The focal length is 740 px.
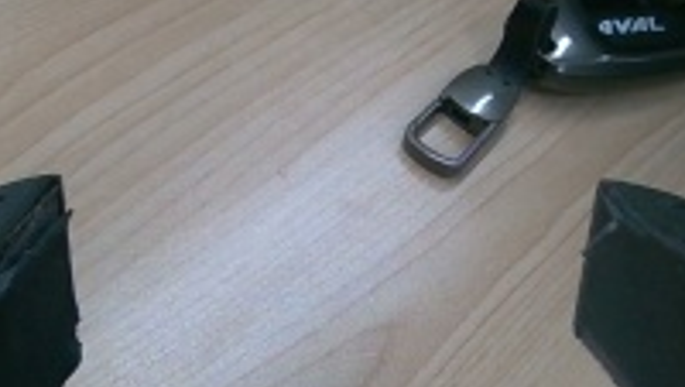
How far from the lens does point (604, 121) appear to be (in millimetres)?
250

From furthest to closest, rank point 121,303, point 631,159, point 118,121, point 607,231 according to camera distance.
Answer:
point 631,159 > point 118,121 > point 121,303 > point 607,231

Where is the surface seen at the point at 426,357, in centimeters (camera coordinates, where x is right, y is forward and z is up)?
(2.1, 18.9, -4.2)

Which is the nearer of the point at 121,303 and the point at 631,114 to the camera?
the point at 121,303

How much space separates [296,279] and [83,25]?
10.8 cm

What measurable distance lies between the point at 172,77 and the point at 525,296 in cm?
12.1

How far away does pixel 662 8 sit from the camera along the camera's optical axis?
0.260 m

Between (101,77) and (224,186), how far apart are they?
0.053 metres

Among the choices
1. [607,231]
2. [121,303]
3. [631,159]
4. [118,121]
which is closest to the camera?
[607,231]

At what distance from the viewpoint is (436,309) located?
0.198 metres

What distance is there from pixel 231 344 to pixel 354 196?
0.057m

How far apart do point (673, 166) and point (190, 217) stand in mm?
153

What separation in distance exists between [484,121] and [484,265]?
0.046 meters

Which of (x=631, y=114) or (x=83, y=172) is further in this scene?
(x=631, y=114)

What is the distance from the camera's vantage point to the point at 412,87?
0.792 ft

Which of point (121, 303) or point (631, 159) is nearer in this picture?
point (121, 303)

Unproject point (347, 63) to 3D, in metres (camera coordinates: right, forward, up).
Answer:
(0.001, 0.242, 0.041)

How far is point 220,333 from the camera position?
0.181 m

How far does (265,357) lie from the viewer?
180 mm

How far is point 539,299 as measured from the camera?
20.6cm

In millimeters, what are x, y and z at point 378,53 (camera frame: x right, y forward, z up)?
(11, 247, 46)

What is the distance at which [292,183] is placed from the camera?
21.1 cm

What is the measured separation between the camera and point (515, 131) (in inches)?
9.43
